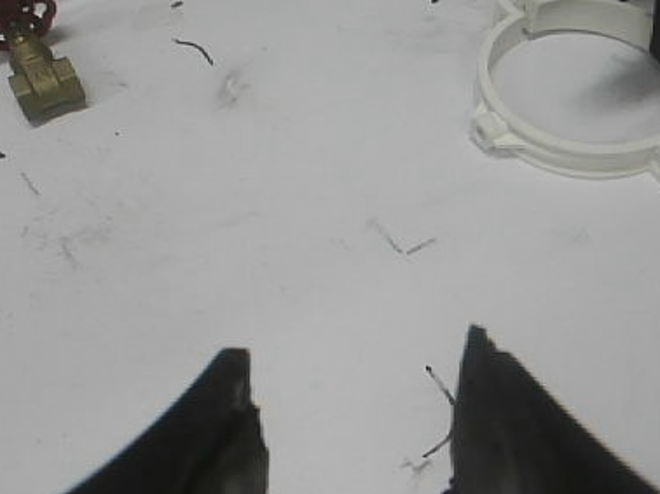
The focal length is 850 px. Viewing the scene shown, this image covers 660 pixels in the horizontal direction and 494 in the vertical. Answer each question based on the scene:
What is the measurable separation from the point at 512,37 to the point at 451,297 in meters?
0.178

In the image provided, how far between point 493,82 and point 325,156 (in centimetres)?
10.8

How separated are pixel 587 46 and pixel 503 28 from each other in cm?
5.6

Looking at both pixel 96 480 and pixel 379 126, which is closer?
pixel 96 480

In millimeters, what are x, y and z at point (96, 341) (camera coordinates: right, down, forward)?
(-105, 42, 393)

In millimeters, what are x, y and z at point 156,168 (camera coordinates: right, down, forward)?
(-91, -41, 453)

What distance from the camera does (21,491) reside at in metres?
0.354

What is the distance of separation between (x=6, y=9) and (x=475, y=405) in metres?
0.440

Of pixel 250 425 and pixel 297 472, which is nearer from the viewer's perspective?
pixel 250 425

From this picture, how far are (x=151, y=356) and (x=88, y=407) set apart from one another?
0.033 metres

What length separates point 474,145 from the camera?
0.452 meters

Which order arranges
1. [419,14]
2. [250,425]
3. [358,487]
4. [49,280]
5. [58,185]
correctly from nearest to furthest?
1. [250,425]
2. [358,487]
3. [49,280]
4. [58,185]
5. [419,14]

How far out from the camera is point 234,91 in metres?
0.485

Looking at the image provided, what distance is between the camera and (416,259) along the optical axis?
411 millimetres

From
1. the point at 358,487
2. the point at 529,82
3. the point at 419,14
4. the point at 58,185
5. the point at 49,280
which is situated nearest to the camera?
the point at 358,487

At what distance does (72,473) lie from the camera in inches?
14.04

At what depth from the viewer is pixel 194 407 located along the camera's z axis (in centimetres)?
10.2

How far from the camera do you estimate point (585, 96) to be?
46.9 centimetres

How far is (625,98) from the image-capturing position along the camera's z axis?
467 millimetres

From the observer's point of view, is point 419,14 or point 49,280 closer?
point 49,280

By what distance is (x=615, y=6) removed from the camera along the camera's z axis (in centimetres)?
48.6

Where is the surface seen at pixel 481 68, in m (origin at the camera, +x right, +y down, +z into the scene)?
(0.082, -0.096, 0.456)

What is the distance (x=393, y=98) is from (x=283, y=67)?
0.069 metres
